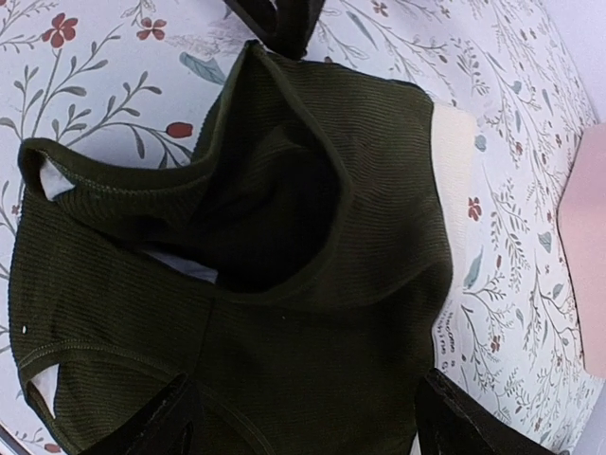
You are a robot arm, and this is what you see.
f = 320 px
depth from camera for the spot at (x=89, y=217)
9.1 cm.

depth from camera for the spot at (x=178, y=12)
12.3 cm.

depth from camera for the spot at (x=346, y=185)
12.4 cm.

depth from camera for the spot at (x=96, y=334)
10.0 cm.

